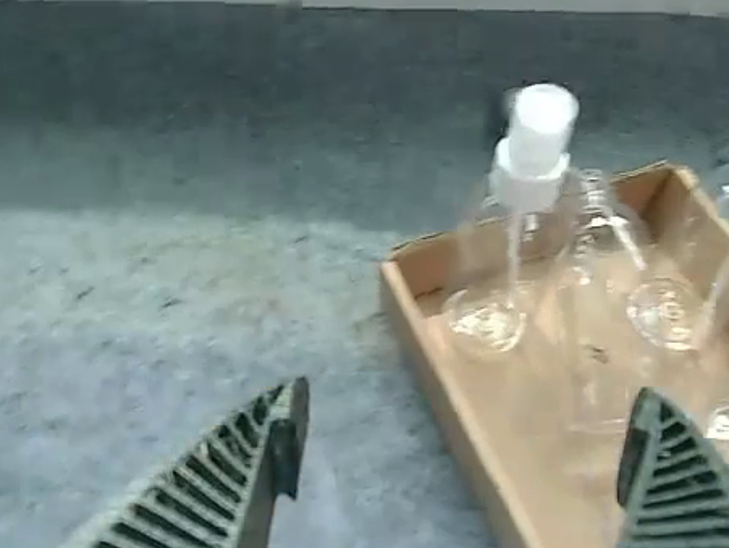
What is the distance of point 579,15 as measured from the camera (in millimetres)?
460

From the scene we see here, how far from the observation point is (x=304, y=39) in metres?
0.441

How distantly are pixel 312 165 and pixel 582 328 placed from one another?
162 mm

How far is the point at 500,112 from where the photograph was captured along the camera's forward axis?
413mm

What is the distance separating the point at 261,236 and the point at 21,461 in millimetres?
144

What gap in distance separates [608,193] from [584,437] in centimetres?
10.6

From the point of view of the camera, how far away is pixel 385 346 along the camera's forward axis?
334mm

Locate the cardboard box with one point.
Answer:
(458, 379)

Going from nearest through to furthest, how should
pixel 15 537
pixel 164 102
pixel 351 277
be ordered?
pixel 15 537, pixel 351 277, pixel 164 102

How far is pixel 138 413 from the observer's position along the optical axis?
31.4 centimetres

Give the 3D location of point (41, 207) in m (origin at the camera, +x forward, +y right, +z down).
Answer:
(0.370, -0.163, -0.034)

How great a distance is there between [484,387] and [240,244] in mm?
137

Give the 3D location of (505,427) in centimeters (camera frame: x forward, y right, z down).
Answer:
(31.4, 6.0, 6.6)

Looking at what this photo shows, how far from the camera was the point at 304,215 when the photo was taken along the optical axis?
0.372 meters

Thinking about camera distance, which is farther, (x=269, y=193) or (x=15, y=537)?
(x=269, y=193)

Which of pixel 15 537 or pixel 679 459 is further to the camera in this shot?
pixel 15 537

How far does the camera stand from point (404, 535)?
0.290 m

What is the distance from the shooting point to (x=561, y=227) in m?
0.314
